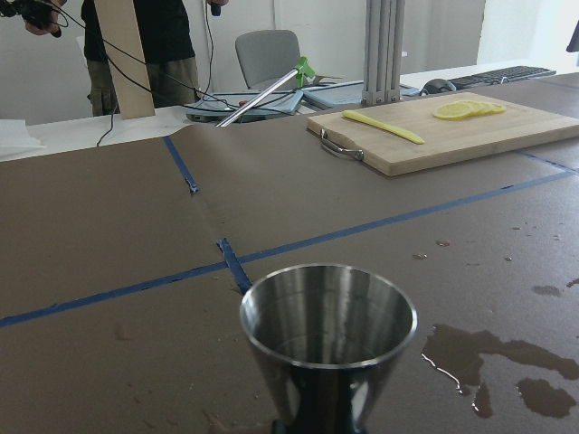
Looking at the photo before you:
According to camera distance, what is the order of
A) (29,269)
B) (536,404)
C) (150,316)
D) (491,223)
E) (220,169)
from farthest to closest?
(220,169)
(491,223)
(29,269)
(150,316)
(536,404)

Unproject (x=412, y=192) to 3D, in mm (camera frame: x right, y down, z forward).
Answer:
(131, -29, 451)

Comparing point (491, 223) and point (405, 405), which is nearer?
point (405, 405)

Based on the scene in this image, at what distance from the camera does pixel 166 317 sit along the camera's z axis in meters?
0.295

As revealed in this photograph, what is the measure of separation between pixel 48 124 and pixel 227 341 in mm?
1199

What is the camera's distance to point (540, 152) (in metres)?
0.531

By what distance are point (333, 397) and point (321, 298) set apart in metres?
0.052

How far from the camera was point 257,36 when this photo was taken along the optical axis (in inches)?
86.12

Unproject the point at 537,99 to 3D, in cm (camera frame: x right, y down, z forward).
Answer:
(45.7, -22.2, 77.3)

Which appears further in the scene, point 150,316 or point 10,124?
point 10,124

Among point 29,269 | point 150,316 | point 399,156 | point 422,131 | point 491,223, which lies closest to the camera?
point 150,316

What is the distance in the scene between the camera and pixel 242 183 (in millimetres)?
494

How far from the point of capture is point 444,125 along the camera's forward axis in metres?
0.598

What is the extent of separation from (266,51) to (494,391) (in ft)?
7.415

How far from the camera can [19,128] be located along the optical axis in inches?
40.17

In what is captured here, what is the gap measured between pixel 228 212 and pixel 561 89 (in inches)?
30.32

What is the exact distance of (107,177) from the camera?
1.754ft

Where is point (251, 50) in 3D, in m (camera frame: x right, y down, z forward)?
(-0.197, -0.878, 2.181)

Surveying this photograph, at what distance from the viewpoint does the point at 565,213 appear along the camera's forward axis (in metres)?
0.393

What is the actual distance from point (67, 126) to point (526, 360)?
1.264m

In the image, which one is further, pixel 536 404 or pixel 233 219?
pixel 233 219

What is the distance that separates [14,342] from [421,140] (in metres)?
0.471

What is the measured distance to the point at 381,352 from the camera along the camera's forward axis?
180 mm
